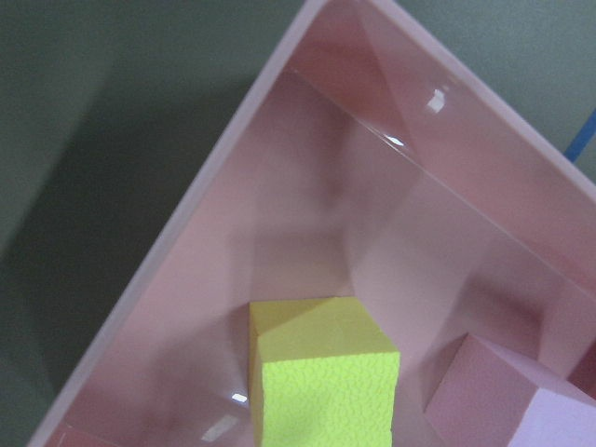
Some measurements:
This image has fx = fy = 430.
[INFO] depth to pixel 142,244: 218 mm
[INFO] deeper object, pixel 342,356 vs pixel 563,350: pixel 563,350
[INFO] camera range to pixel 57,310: 218 mm
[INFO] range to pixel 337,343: 193 mm
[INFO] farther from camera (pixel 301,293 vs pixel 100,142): pixel 301,293
